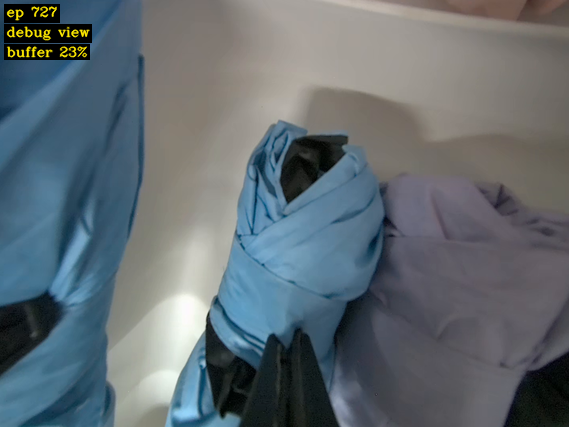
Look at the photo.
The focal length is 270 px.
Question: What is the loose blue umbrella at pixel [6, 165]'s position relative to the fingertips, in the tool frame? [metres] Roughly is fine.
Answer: Left: 0.06m / up: 0.07m / back: 0.01m.

